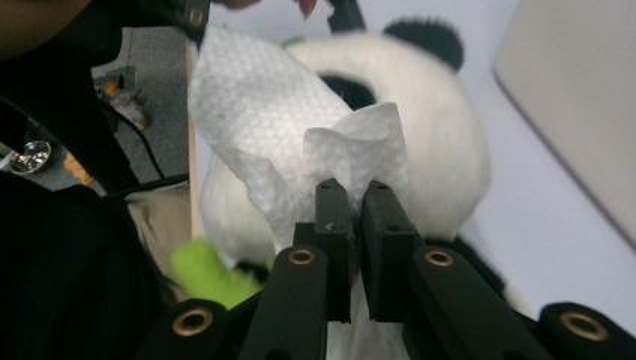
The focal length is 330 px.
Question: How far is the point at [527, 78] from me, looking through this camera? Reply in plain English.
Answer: It's 0.264 m away.

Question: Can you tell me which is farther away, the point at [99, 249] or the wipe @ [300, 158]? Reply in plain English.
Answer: The point at [99, 249].

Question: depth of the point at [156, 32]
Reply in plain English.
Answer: I'd estimate 1.465 m.

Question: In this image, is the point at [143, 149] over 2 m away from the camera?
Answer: no

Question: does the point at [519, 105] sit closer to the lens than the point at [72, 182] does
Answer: yes

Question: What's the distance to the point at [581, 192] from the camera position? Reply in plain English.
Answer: About 0.248 m from the camera.

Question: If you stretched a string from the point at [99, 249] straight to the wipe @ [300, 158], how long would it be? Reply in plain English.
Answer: My estimate is 0.284 m.

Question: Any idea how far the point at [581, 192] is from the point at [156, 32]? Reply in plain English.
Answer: Around 1.676 m.

